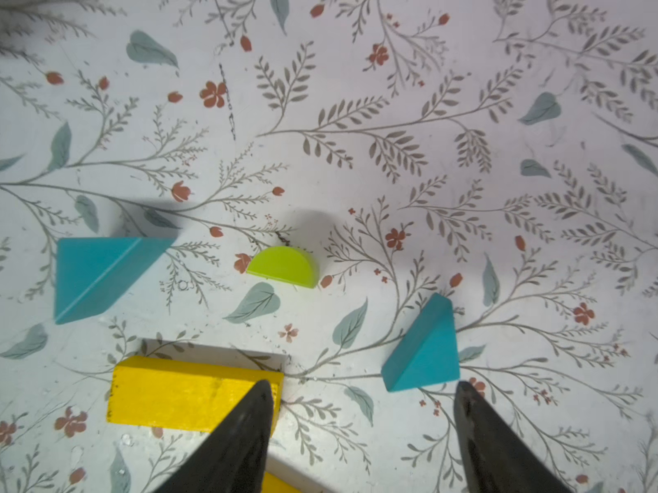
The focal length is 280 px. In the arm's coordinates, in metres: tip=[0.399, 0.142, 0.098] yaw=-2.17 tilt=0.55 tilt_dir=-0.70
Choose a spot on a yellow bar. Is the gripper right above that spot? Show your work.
Yellow bar: pixel (165, 392)
Spot straight below the gripper: (357, 338)
Offset right in the image ≈ -0.108 m
Offset up in the image ≈ -0.025 m
Image right, in the arm's axes = (cos(yaw), sin(yaw)) = (cos(-2.17), sin(-2.17)) = (-0.564, -0.826)
Image up, in the arm's axes = (-sin(yaw), cos(yaw)) = (0.826, -0.564)
Move = offset right × image right + offset up × image up = -0.108 × (-0.564, -0.826) + (-0.025) × (0.826, -0.564) = (0.040, 0.103) m
Goal = tip + move = (0.399, 0.142) + (0.040, 0.103) = (0.439, 0.245) m
Length of the move = √(0.040² + 0.103²) = 0.110 m
Lined up (within 0.02 m)? 0.110 ≥ 0.02, so no
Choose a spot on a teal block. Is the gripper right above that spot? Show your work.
Teal block: pixel (422, 363)
Spot straight below the gripper: (357, 338)
Offset right in the image ≈ 0.035 m
Offset up in the image ≈ -0.007 m
Image right, in the arm's axes = (cos(yaw), sin(yaw)) = (cos(-2.17), sin(-2.17)) = (-0.564, -0.826)
Image up, in the arm's axes = (-sin(yaw), cos(yaw)) = (0.826, -0.564)
Move = offset right × image right + offset up × image up = 0.035 × (-0.564, -0.826) + (-0.007) × (0.826, -0.564) = (-0.026, -0.025) m
Goal = tip + move = (0.399, 0.142) + (-0.026, -0.025) = (0.373, 0.117) m
Length of the move = √((-0.026)² + (-0.025)²) = 0.036 m
Lined up (within 0.02 m)? 0.036 ≥ 0.02, so no
